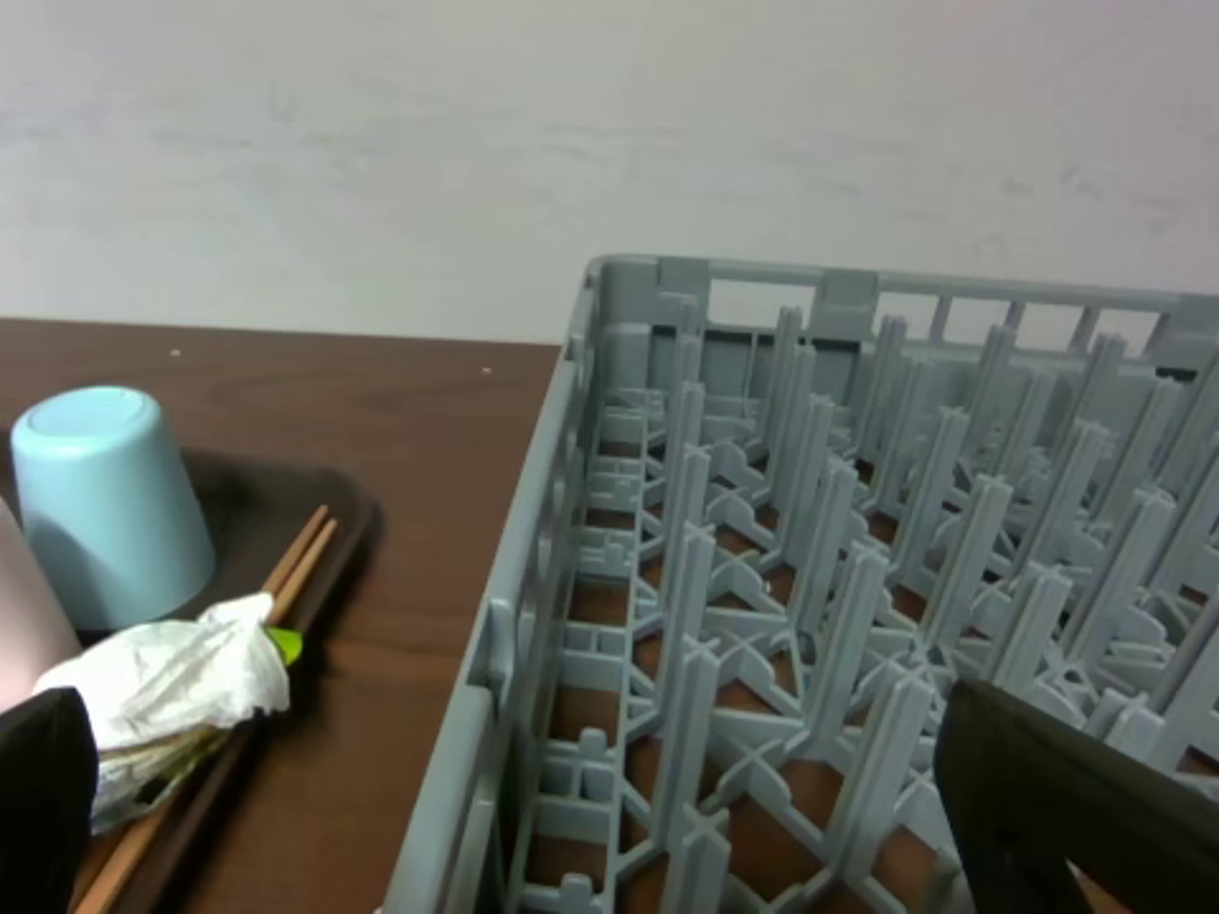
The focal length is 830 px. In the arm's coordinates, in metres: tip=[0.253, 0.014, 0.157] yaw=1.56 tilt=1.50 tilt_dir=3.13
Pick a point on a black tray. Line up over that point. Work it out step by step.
Black tray: pixel (262, 496)
Where the gripper would land: below the image
Gap right in the image ≈ -0.135 m
Gap up in the image ≈ 0.298 m
Image right, in the arm's axes = (cos(yaw), sin(yaw)) = (cos(1.56), sin(1.56)) = (0.011, 1.000)
Image up, in the arm's axes = (-sin(yaw), cos(yaw)) = (-1.000, 0.011)
Move = gap right · image right + gap up · image up = -0.135 · (0.011, 1.000) + 0.298 · (-1.000, 0.011) = (-0.299, -0.132) m
Goal = tip + move = (0.253, 0.014) + (-0.299, -0.132) = (-0.046, -0.118) m
Distance to move = √((-0.299)² + (-0.132)²) = 0.327 m
Already lined up (within 0.02 m)? 0.327 ≥ 0.02, so no
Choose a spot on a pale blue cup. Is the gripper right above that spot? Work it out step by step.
Pale blue cup: pixel (115, 531)
Where the gripper would land: below the image
Gap right in the image ≈ -0.160 m
Gap up in the image ≈ 0.201 m
Image right, in the arm's axes = (cos(yaw), sin(yaw)) = (cos(1.56), sin(1.56)) = (0.011, 1.000)
Image up, in the arm's axes = (-sin(yaw), cos(yaw)) = (-1.000, 0.011)
Move = gap right · image right + gap up · image up = -0.160 · (0.011, 1.000) + 0.201 · (-1.000, 0.011) = (-0.203, -0.158) m
Goal = tip + move = (0.253, 0.014) + (-0.203, -0.158) = (0.050, -0.144) m
Distance to move = √((-0.203)² + (-0.158)²) = 0.257 m
Lined up (within 0.02 m)? 0.257 ≥ 0.02, so no
